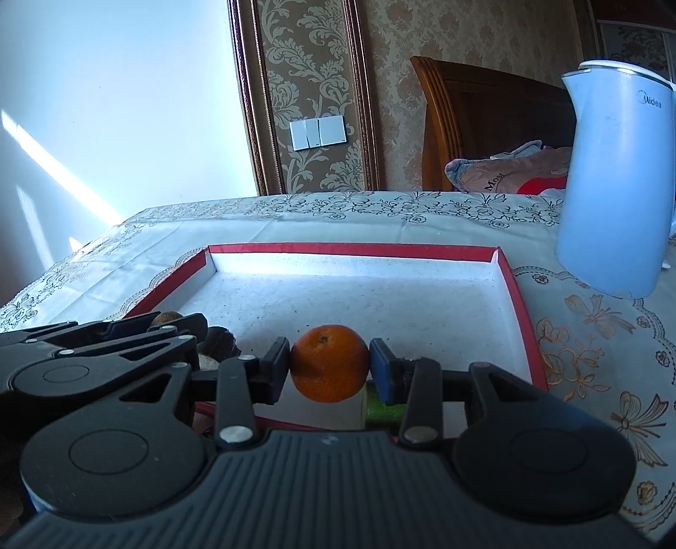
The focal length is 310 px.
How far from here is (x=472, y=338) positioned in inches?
8.45

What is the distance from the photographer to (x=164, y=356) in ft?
0.336

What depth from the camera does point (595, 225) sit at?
226mm

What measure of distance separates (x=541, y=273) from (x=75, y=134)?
1.114 meters

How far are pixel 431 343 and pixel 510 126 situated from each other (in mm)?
1372

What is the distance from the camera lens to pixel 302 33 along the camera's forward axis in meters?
0.747

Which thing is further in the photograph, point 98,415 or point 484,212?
point 484,212

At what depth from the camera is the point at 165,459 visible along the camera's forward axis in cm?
4.4

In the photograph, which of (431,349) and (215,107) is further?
(215,107)

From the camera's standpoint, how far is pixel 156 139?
0.762 metres

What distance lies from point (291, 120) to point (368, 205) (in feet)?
1.650

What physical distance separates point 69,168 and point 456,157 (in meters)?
1.300

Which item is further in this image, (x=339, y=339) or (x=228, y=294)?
(x=228, y=294)

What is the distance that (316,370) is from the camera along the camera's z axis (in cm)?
12.6

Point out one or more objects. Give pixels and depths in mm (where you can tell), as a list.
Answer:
- floral-patterned cream tablecloth (592, 321): 198 mm
- red-rimmed white tray (486, 313): 234 mm
- pale-blue kettle (613, 190)

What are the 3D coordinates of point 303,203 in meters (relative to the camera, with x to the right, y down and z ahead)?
(-0.044, -0.116, 0.562)

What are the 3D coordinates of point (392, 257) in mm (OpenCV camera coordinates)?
(60, -9, 292)

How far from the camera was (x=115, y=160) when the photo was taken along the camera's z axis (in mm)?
734
